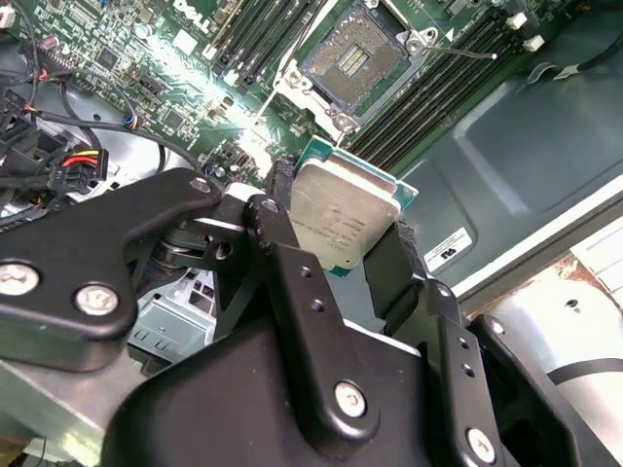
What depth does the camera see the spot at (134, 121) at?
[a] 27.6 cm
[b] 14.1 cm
[a] 27.6 cm
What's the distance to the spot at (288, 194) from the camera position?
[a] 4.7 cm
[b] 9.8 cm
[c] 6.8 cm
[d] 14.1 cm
[d] 14.1 cm
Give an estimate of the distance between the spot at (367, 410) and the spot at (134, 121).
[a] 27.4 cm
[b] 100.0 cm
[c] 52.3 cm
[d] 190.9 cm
[a] 27.4 cm
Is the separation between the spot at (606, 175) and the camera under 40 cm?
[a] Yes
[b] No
[a] Yes
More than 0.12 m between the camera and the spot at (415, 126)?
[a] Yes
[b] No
[a] Yes
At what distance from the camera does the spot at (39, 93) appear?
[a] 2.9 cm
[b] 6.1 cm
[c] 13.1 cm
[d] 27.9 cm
[d] 27.9 cm
